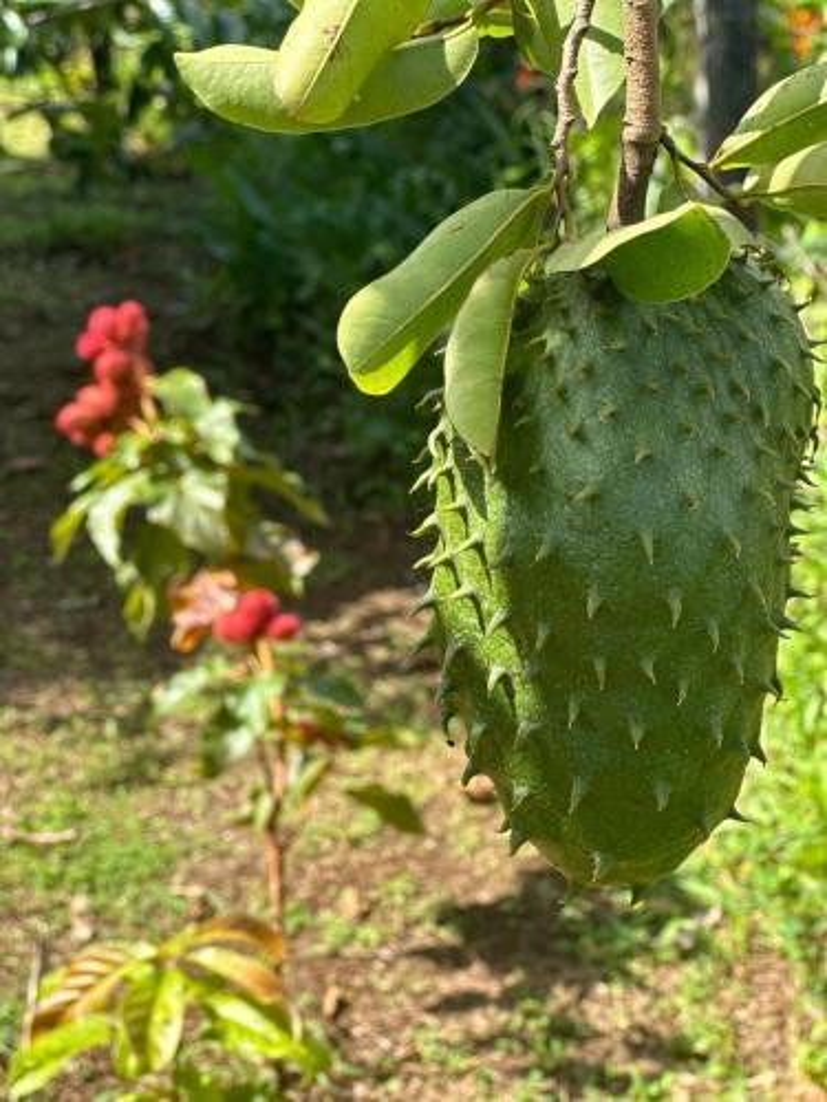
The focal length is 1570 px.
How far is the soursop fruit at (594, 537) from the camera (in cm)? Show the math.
Edge pixels: (735, 261), (641, 887)
Real size ~ 32.2 cm
Size in the image = sqrt((735 - 641)**2 + (887 - 261)**2) = 633 px
Distance = focal length * real size / size in the image = 1570 * 32.2 / 633 = 79.9 cm
